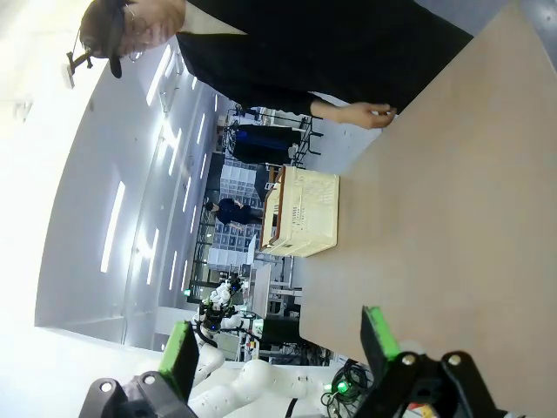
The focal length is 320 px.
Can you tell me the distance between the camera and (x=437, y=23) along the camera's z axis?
0.613 meters

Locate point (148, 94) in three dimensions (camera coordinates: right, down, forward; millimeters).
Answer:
(-1660, -1565, 3656)

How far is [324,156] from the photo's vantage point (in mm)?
4322

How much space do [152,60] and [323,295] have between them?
381.0 centimetres

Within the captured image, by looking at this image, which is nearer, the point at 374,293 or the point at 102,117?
the point at 374,293

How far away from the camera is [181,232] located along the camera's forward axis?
16.675 feet

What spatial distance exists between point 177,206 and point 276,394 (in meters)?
4.481

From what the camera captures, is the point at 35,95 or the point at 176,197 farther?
the point at 176,197

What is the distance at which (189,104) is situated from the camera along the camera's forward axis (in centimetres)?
509.5

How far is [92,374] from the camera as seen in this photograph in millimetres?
1555

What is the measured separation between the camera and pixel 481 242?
408mm

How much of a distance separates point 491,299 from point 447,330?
0.109 metres

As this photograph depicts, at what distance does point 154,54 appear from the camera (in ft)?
11.701

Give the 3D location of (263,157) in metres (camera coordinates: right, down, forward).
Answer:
(-0.190, -0.836, 4.481)

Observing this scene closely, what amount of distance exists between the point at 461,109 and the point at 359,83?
1.073ft

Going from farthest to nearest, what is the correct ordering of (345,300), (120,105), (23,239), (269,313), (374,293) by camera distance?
(269,313) → (120,105) → (23,239) → (345,300) → (374,293)

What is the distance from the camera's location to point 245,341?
321.9cm

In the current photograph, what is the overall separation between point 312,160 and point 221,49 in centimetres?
430.1

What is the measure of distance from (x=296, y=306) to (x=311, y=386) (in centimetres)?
264.7

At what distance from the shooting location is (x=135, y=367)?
1.627 m

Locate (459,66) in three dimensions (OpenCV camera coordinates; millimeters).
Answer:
(346, -280, 478)

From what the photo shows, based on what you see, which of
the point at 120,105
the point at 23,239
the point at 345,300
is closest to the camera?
the point at 345,300

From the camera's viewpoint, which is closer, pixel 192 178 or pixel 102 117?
pixel 102 117
